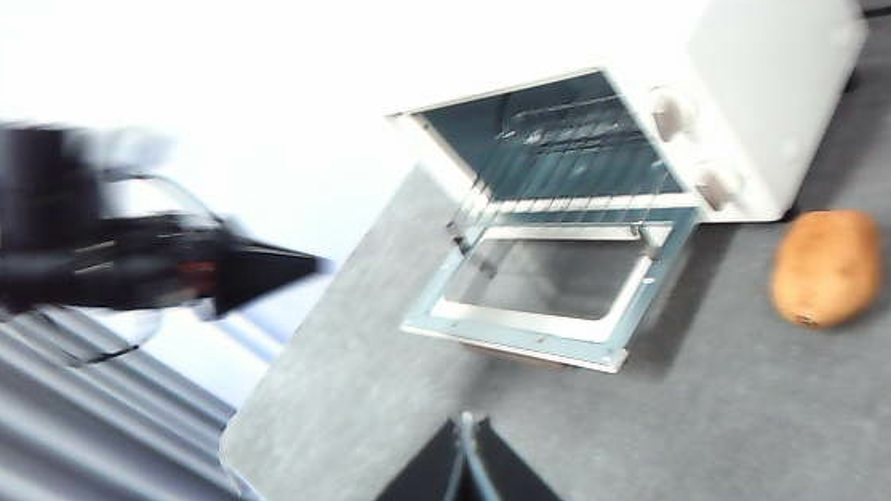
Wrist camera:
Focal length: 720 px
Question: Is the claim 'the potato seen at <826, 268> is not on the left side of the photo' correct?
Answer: yes

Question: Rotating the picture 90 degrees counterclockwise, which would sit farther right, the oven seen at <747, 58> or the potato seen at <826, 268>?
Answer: the potato

